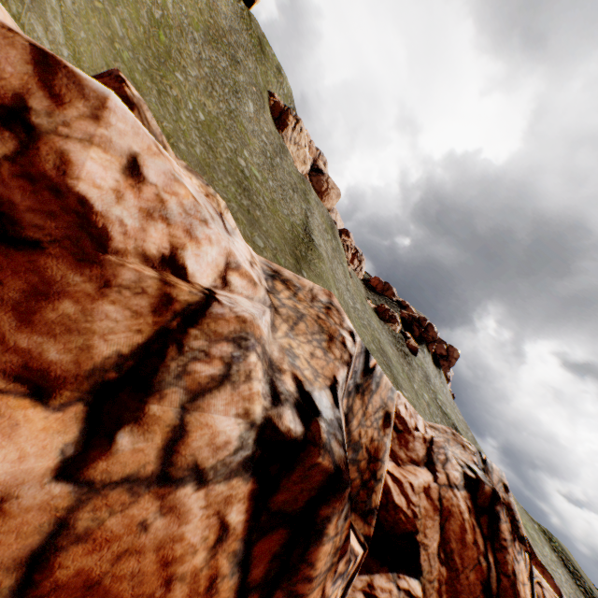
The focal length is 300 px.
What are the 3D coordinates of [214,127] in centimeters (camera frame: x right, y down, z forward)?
(-871, -1765, 3078)

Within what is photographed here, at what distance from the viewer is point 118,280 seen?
3.93 m

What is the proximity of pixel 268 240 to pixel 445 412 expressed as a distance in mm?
45565

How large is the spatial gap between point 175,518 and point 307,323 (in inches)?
174

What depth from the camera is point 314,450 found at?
5.29 metres

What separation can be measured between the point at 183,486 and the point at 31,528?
1.50m

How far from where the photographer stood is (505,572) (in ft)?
46.8

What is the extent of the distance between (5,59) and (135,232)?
2.07 metres

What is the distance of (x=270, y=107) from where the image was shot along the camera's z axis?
58.1 m

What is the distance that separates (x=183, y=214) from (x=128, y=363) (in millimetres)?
2373

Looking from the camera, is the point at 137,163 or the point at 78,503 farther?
the point at 137,163

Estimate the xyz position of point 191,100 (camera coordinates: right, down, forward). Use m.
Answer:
(-10.23, -18.82, 28.34)

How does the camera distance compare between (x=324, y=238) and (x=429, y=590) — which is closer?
(x=429, y=590)

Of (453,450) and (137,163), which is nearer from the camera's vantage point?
(137,163)

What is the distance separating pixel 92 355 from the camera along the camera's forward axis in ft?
12.3

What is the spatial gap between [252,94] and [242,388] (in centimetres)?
5502

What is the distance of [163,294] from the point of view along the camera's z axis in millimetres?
4254

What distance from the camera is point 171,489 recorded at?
3.80 meters

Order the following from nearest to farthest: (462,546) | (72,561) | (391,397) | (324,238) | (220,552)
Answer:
(72,561), (220,552), (391,397), (462,546), (324,238)

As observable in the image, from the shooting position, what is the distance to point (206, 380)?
14.5 feet

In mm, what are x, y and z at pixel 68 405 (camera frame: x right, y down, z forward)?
(-2660, 1225, 3453)

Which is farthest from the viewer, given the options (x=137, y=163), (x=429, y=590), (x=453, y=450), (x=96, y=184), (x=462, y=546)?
(x=453, y=450)

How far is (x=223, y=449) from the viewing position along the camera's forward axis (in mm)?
4301
